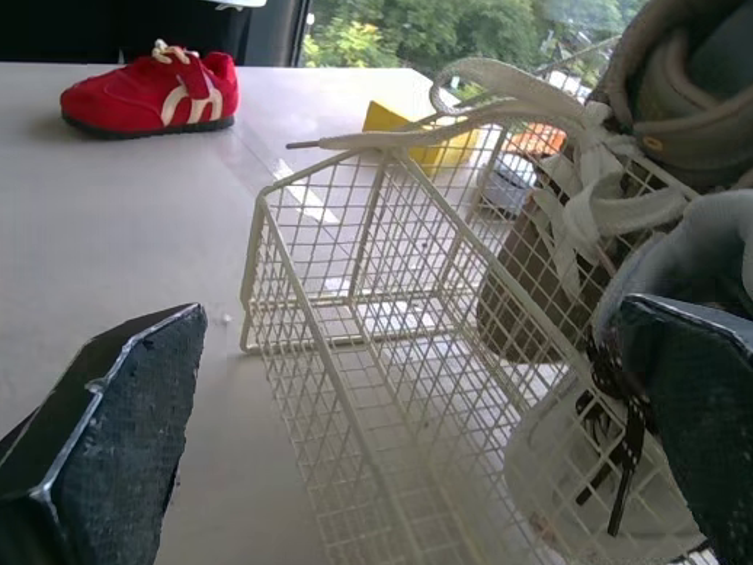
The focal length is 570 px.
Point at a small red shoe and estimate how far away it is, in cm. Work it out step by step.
Pixel: (170, 92)
Opposite edges: (61, 96), (236, 81)
Size in the image = √((236 − 61)² + (96 − 81)²) = 176 px
Physical size ≈ 15.0 cm
Distance from the camera = focal length × physical size / size in the image = 570 × 15.0 / 176 = 48.6 cm
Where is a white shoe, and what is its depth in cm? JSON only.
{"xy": [556, 445], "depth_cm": 20.0}
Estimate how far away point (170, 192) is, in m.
0.45
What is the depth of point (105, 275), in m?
0.36
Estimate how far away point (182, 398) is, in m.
0.09
